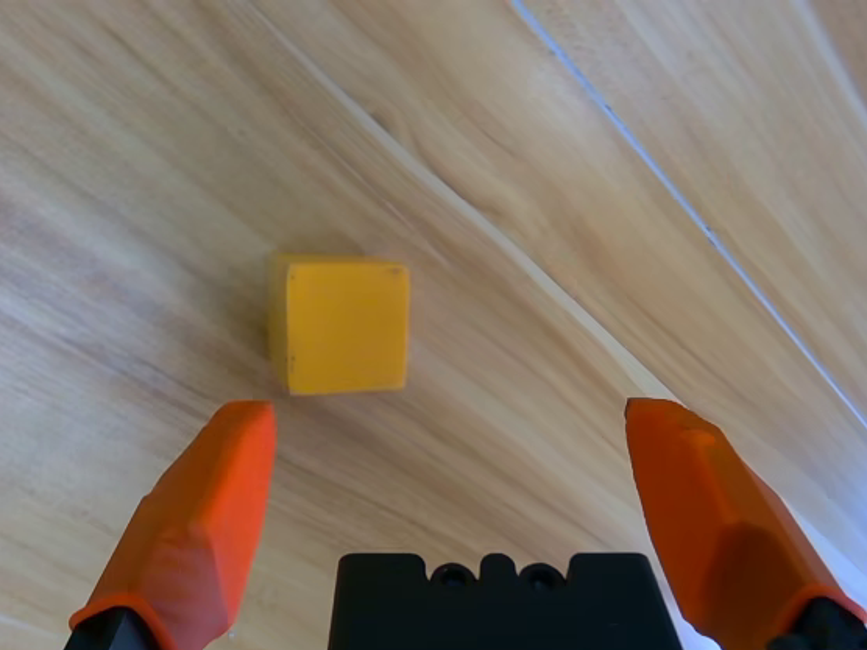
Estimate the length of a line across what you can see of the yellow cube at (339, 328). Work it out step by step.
Physical size ≈ 4.1 cm
Edges: (339, 257), (339, 392)
Apparent size = 392 - 257 = 135 px
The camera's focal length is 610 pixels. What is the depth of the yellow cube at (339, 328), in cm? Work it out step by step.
Depth = focal length × physical size / apparent size = 610 × 4.1 / 135 = 18.5 cm
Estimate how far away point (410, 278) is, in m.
0.23
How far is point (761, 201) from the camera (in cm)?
28.2
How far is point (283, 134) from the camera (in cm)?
20.4
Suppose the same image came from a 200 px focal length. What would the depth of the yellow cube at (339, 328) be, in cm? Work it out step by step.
Depth = focal length × physical size / apparent size = 200 × 4.1 / 135 = 6.1 cm
